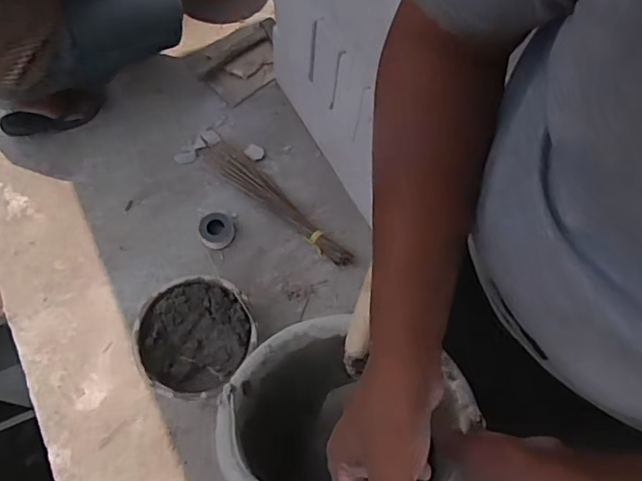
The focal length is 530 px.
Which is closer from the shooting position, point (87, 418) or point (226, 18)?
point (87, 418)

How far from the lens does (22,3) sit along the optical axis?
106.6 centimetres

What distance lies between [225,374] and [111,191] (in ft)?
2.034

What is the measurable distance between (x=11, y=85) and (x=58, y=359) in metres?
0.640

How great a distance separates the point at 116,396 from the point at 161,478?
0.681ft

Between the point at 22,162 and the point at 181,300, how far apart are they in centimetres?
72.1

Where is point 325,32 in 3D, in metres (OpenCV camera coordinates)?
(0.010, -0.447, 1.142)

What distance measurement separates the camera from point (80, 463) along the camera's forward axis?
1.138m

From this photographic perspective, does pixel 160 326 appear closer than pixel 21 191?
Yes

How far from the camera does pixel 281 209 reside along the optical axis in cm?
139.0

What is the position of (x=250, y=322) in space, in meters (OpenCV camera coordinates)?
(-0.149, 0.172, 1.110)

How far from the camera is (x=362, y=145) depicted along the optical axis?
117.3cm

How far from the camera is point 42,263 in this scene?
1.313 meters

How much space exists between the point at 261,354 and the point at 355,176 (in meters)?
0.745

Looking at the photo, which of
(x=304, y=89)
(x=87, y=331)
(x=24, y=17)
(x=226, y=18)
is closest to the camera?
(x=24, y=17)

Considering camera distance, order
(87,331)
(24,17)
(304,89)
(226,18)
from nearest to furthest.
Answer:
(24,17) → (87,331) → (304,89) → (226,18)

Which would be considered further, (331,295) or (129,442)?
(331,295)

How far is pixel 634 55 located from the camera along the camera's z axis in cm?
18.4

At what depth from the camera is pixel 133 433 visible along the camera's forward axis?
1164 millimetres

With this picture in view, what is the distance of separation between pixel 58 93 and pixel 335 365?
3.463 feet

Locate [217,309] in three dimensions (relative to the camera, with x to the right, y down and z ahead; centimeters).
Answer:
(-21.9, 14.6, 112.1)

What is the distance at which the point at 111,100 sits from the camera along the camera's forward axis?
4.824 ft

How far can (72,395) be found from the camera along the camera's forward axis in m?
1.197
